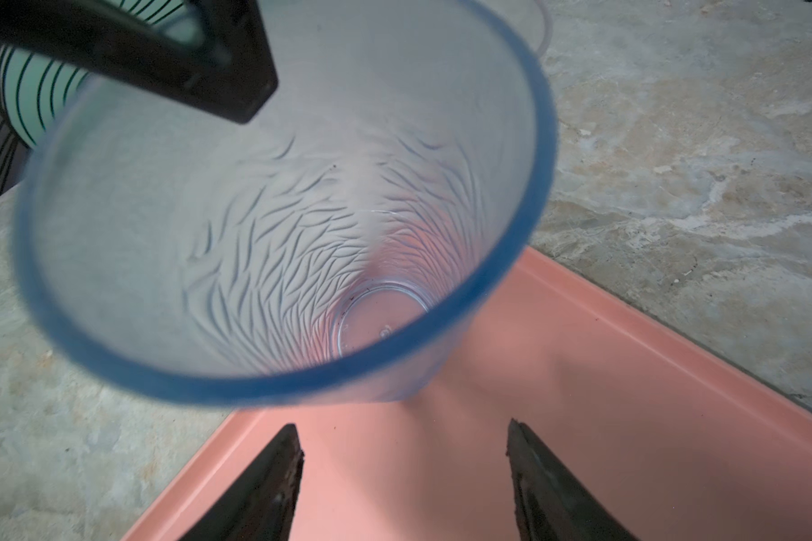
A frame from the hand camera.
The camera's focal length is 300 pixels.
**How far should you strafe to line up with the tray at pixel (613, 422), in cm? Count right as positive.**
+10.4

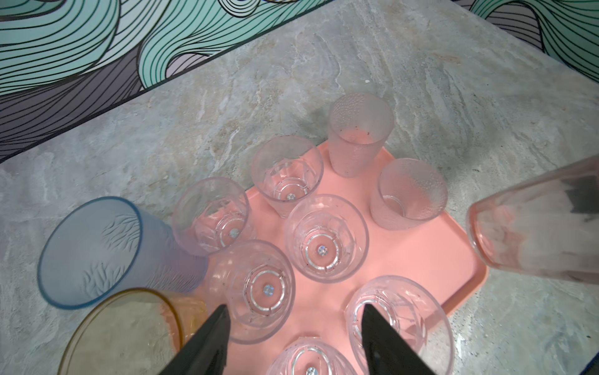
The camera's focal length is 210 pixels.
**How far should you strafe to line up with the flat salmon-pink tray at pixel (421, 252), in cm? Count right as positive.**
+17.0

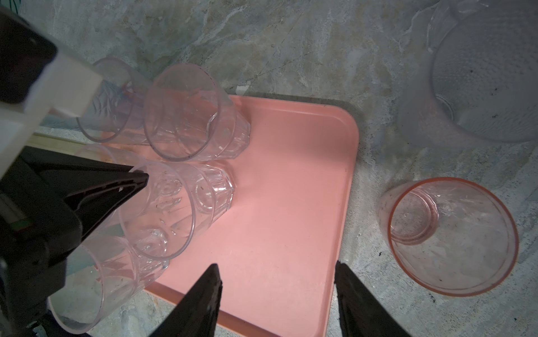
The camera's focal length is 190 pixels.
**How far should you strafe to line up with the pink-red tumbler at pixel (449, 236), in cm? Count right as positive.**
+16.5

